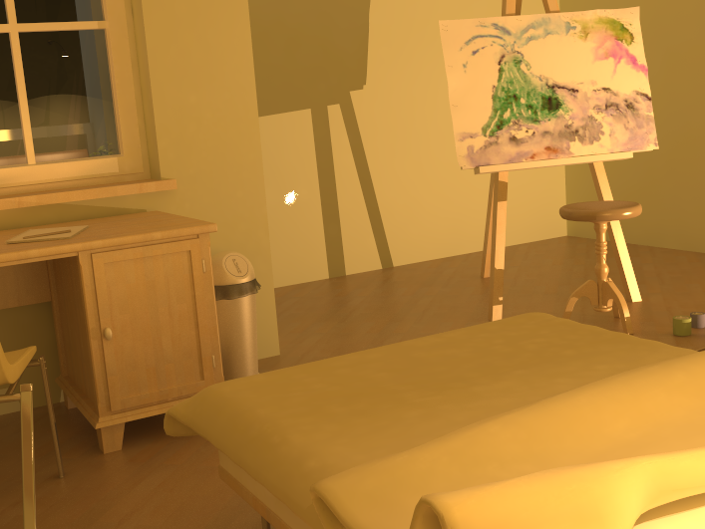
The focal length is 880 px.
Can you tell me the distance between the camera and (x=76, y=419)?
3.27 metres

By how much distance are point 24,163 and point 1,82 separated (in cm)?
33

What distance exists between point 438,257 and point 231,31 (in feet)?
9.11

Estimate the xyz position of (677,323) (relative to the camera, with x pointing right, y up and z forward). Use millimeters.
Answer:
(1371, -249, 3820)

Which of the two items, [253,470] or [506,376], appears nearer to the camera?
[253,470]

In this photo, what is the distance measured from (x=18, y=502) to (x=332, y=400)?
1.18m

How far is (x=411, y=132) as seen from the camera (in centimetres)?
582

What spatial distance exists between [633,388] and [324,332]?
2.62 meters

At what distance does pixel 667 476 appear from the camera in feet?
4.59

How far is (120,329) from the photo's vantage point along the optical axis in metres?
2.89

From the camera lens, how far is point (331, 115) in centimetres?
552

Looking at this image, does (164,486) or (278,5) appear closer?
(164,486)

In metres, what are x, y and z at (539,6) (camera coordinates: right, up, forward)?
(1.30, 1.80, 6.23)

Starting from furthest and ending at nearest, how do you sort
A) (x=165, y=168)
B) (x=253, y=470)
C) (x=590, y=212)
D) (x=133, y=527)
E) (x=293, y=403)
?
(x=590, y=212) > (x=165, y=168) > (x=133, y=527) > (x=293, y=403) > (x=253, y=470)

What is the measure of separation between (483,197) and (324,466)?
4.70 meters

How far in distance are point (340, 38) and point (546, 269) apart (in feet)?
6.25

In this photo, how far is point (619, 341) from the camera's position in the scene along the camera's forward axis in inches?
91.1

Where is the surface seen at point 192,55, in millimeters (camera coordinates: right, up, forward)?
(-656, 861, 3601)

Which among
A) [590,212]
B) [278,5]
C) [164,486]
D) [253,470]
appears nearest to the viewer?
[253,470]

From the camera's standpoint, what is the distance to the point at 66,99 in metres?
3.52

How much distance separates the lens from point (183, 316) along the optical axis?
2997 mm

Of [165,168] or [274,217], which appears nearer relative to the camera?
[165,168]

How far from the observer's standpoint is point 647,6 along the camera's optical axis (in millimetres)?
5660
